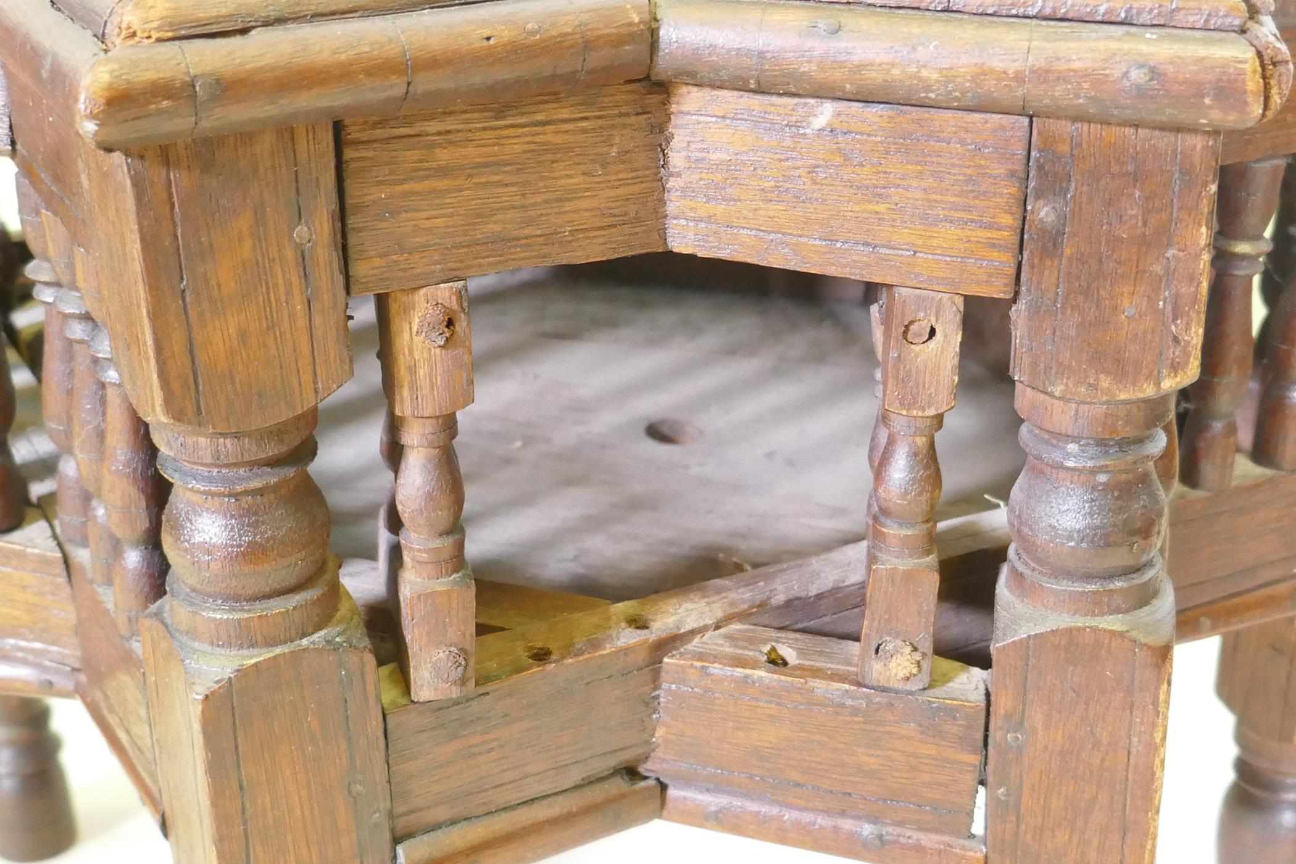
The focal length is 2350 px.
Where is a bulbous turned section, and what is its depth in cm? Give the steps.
Pixel: (247, 534)
Endpoints: (231, 436), (262, 645)
Size in the image = √((262 - 231)² + (645 - 436)²) = 211 px
Actual size ≈ 5.0 cm
Distance = focal length · actual size / size in the image = 2350 · 5.0 / 211 = 55.7 cm
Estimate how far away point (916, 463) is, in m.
0.58
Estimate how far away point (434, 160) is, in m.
0.53
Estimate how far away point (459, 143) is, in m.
0.53
